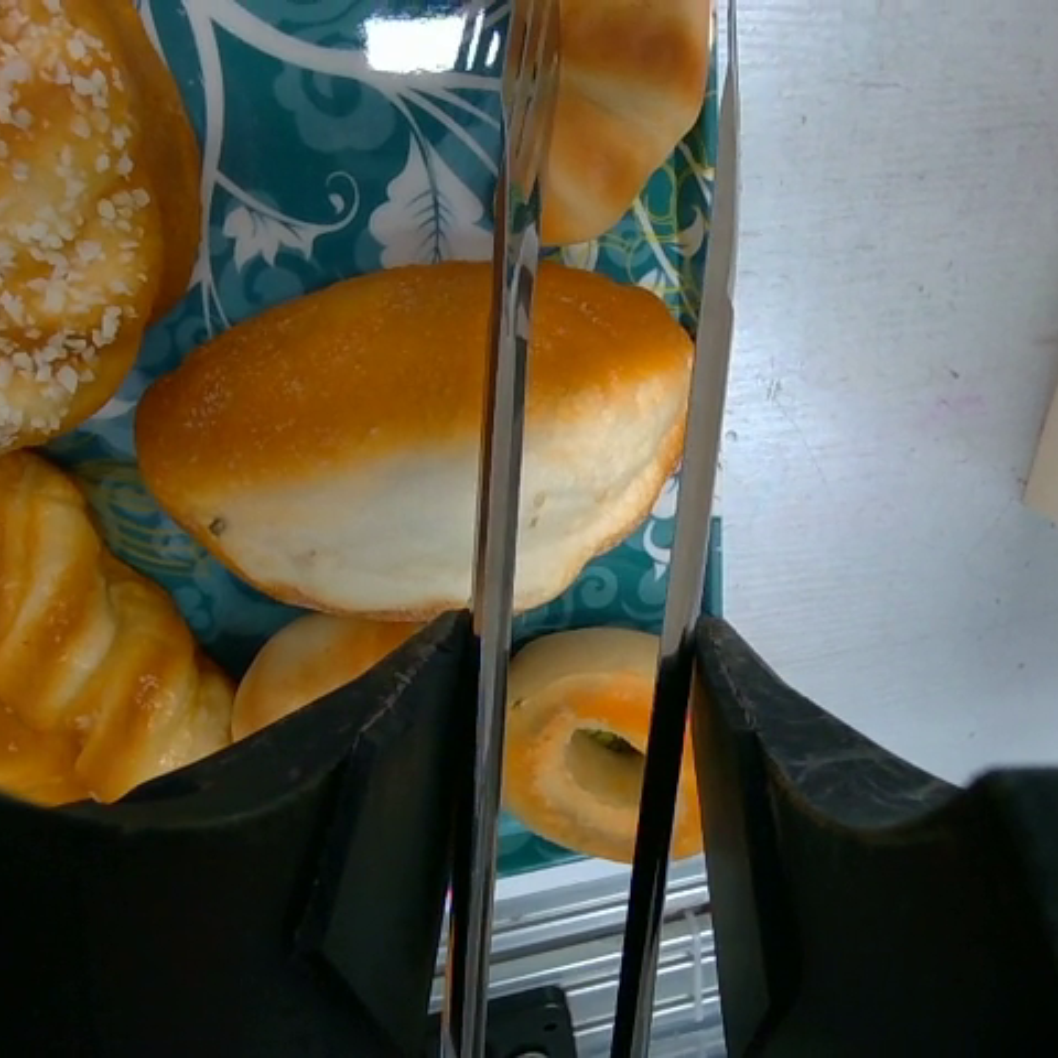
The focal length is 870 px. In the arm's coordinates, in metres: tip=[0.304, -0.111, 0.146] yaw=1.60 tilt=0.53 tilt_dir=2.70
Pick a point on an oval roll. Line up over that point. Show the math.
Oval roll: pixel (400, 430)
Going straight down, the gripper lands at: (523, 498)
Error right in the picture ≈ -0.027 m
Error up in the picture ≈ 0.019 m
Picture right, in the arm's axes = (cos(yaw), sin(yaw)) = (cos(1.60), sin(1.60)) = (-0.029, 1.000)
Picture up, in the arm's axes = (-sin(yaw), cos(yaw)) = (-1.000, -0.029)
Move = error right × picture right + error up × picture up = -0.027 × (-0.029, 1.000) + 0.019 × (-1.000, -0.029) = (-0.018, -0.028) m
New position = tip + move = (0.304, -0.111) + (-0.018, -0.028) = (0.286, -0.139) m
Distance to move = √((-0.018)² + (-0.028)²) = 0.033 m
Lined up to begin with (within 0.02 m)? 0.033 ≥ 0.02, so no
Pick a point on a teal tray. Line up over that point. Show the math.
Teal tray: pixel (344, 155)
Going straight down, the gripper lands at: (523, 498)
Error right in the picture ≈ -0.034 m
Error up in the picture ≈ 0.076 m
Picture right, in the arm's axes = (cos(yaw), sin(yaw)) = (cos(1.60), sin(1.60)) = (-0.029, 1.000)
Picture up, in the arm's axes = (-sin(yaw), cos(yaw)) = (-1.000, -0.029)
Move = error right × picture right + error up × picture up = -0.034 × (-0.029, 1.000) + 0.076 × (-1.000, -0.029) = (-0.075, -0.036) m
New position = tip + move = (0.304, -0.111) + (-0.075, -0.036) = (0.229, -0.147) m
Distance to move = √((-0.075)² + (-0.036)²) = 0.083 m
Lined up to begin with (within 0.02 m)? 0.083 ≥ 0.02, so no
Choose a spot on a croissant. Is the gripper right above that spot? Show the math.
Croissant: pixel (620, 100)
Going straight down, the gripper lands at: (523, 498)
Error right in the picture ≈ 0.031 m
Error up in the picture ≈ 0.088 m
Picture right, in the arm's axes = (cos(yaw), sin(yaw)) = (cos(1.60), sin(1.60)) = (-0.029, 1.000)
Picture up, in the arm's axes = (-sin(yaw), cos(yaw)) = (-1.000, -0.029)
Move = error right × picture right + error up × picture up = 0.031 × (-0.029, 1.000) + 0.088 × (-1.000, -0.029) = (-0.089, 0.028) m
New position = tip + move = (0.304, -0.111) + (-0.089, 0.028) = (0.215, -0.083) m
Distance to move = √((-0.089)² + 0.028²) = 0.093 m
Lined up (within 0.02 m)? 0.093 ≥ 0.02, so no
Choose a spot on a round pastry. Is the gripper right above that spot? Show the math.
Round pastry: pixel (25, 199)
Going straight down, the gripper lands at: (523, 498)
Error right in the picture ≈ -0.084 m
Error up in the picture ≈ 0.069 m
Picture right, in the arm's axes = (cos(yaw), sin(yaw)) = (cos(1.60), sin(1.60)) = (-0.029, 1.000)
Picture up, in the arm's axes = (-sin(yaw), cos(yaw)) = (-1.000, -0.029)
Move = error right × picture right + error up × picture up = -0.084 × (-0.029, 1.000) + 0.069 × (-1.000, -0.029) = (-0.067, -0.086) m
New position = tip + move = (0.304, -0.111) + (-0.067, -0.086) = (0.237, -0.197) m
Distance to move = √((-0.067)² + (-0.086)²) = 0.109 m
Lined up (within 0.02 m)? 0.109 ≥ 0.02, so no
